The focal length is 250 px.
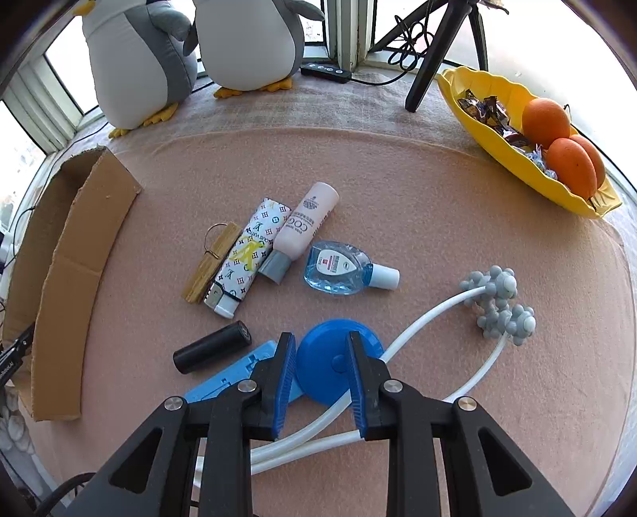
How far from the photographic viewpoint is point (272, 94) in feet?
0.753

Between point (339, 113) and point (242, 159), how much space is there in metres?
0.108

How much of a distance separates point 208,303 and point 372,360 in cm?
10.4

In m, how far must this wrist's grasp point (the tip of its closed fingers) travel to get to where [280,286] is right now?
0.047

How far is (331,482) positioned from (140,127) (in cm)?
46.2

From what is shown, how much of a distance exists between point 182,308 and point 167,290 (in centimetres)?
2.1

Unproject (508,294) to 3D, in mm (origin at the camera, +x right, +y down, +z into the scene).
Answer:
(106, 10, 108)

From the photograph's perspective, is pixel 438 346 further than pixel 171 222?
No

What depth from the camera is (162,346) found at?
0.144 meters

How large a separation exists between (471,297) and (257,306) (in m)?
0.137

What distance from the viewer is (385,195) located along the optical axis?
172 millimetres

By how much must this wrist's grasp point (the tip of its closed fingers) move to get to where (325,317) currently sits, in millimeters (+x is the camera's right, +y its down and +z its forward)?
(2, -12, 17)

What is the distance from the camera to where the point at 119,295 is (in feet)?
0.516

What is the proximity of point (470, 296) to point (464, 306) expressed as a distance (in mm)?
23

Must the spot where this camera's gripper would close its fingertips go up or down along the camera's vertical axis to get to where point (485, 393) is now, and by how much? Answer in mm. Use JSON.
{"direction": "down", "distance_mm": 42}

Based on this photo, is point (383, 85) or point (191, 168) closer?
point (191, 168)

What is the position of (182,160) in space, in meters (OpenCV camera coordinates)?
(-0.138, -0.116, 0.199)

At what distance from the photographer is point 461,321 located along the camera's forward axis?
5.52 inches

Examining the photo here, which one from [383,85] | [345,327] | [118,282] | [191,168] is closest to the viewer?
[345,327]

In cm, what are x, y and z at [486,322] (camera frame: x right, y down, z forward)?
(10.6, 2.9, 12.9)

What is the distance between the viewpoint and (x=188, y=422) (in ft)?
0.197

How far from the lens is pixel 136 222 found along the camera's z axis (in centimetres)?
17.9

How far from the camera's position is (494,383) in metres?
0.125

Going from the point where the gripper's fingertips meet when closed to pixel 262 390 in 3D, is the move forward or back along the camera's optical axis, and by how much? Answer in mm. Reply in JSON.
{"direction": "back", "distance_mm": 54}

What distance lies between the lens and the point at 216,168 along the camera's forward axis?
0.190 metres

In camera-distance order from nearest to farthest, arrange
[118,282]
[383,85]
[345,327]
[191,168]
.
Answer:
[345,327] < [118,282] < [191,168] < [383,85]

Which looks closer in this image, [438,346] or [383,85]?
[438,346]
